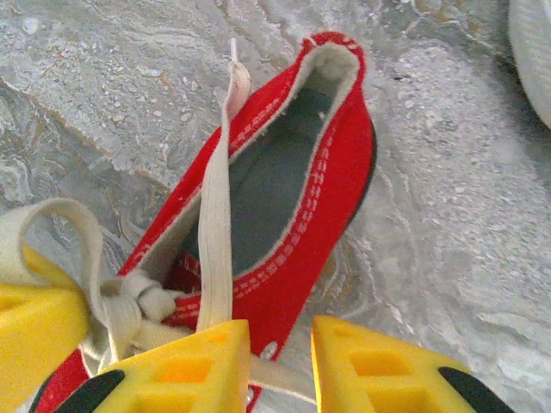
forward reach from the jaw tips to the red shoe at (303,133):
3.5 cm
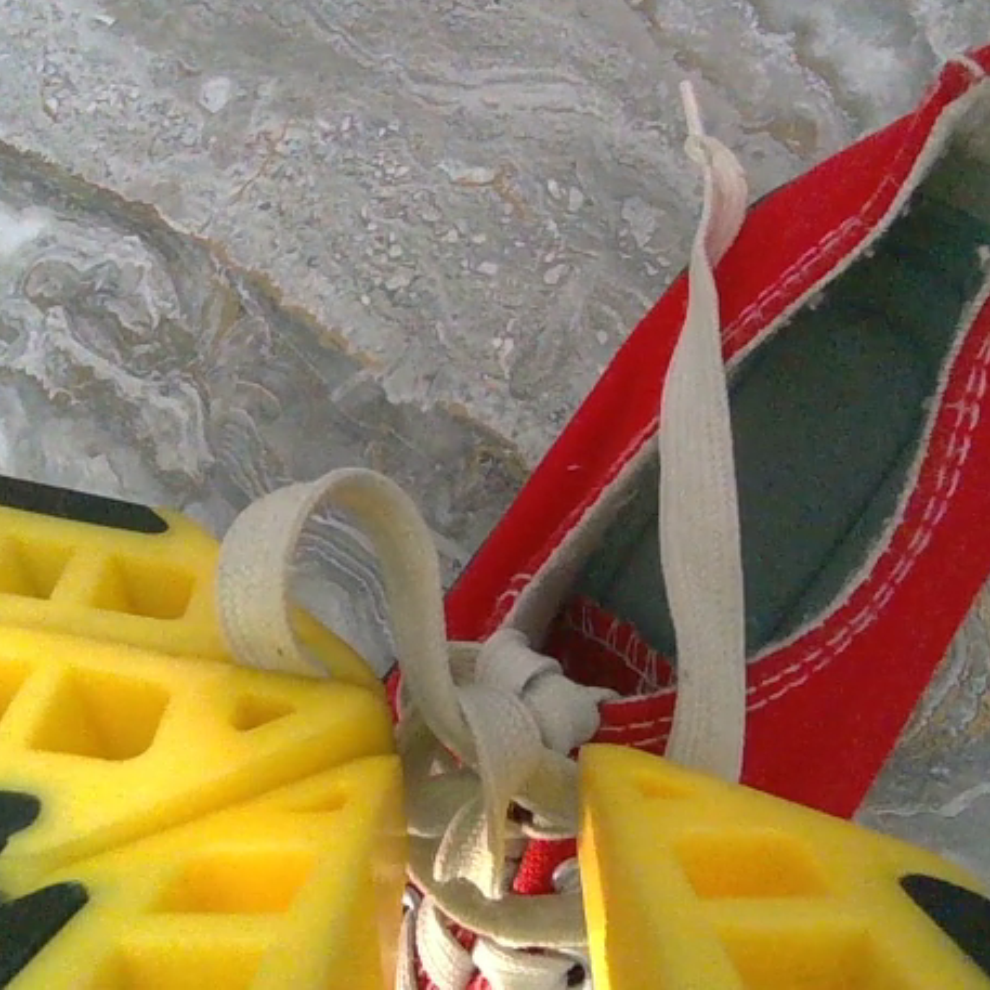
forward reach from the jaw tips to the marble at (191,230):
16.1 cm
